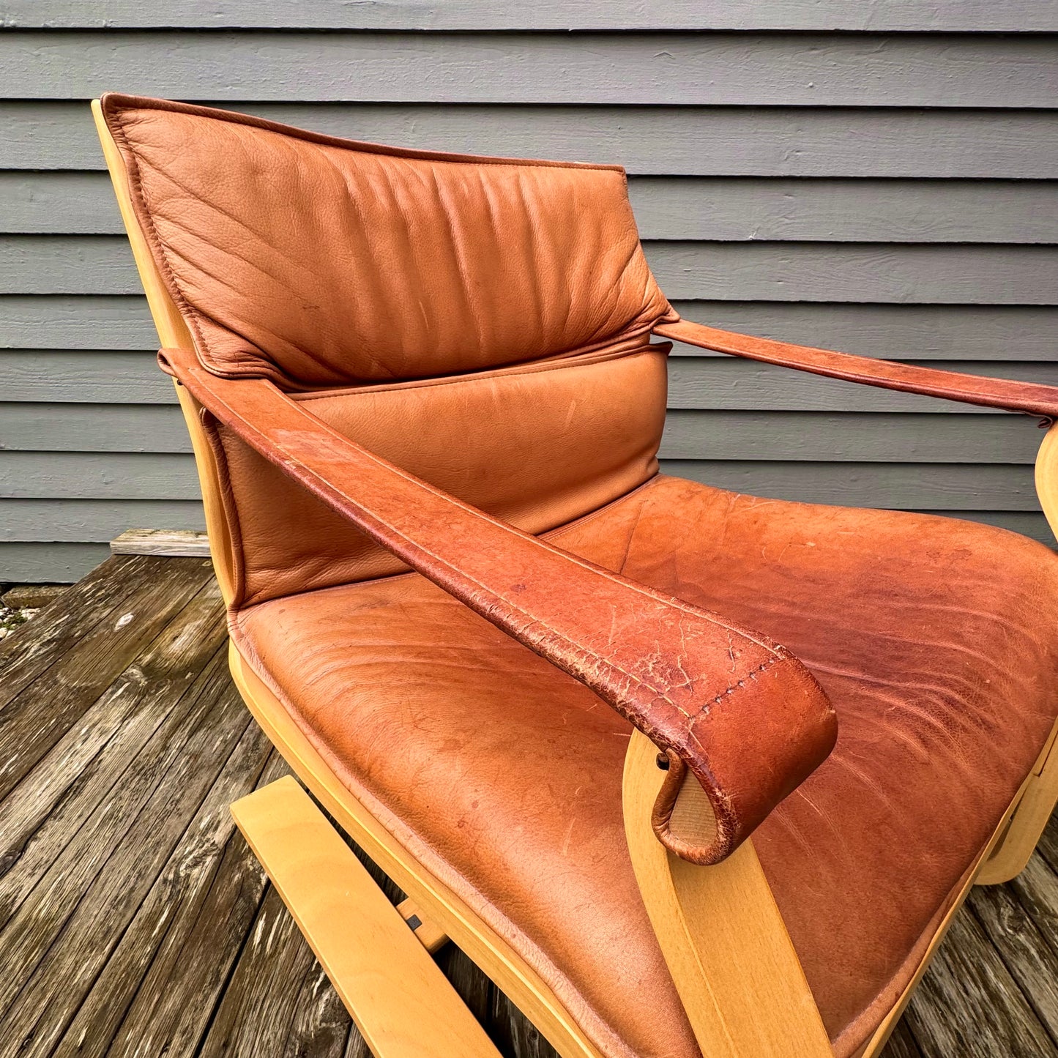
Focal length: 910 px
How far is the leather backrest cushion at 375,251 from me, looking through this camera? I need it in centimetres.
About 82.2 cm

